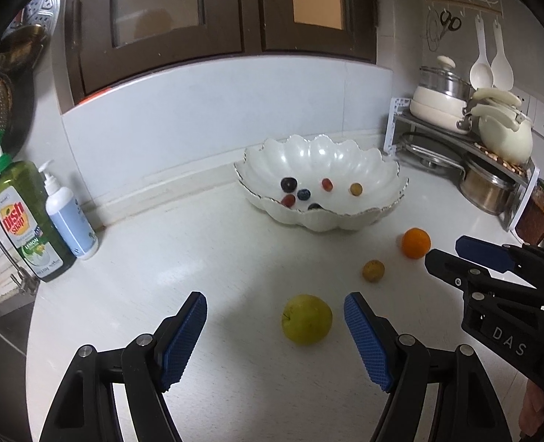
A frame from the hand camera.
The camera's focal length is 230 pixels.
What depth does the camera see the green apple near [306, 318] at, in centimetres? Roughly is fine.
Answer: 18 cm
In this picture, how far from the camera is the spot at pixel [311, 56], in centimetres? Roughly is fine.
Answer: 40 cm
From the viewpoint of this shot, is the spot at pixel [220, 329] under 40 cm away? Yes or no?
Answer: yes
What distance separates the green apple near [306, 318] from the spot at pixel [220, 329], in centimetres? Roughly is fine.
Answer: 10 cm
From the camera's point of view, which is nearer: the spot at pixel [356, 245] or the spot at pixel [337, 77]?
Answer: the spot at pixel [356, 245]
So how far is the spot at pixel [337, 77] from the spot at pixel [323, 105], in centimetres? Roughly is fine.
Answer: 8 cm
